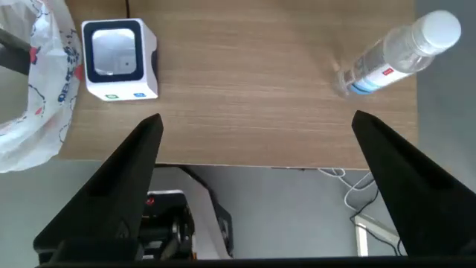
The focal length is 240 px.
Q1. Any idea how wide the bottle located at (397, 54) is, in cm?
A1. 5.4

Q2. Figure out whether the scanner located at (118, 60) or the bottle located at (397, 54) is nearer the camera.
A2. bottle

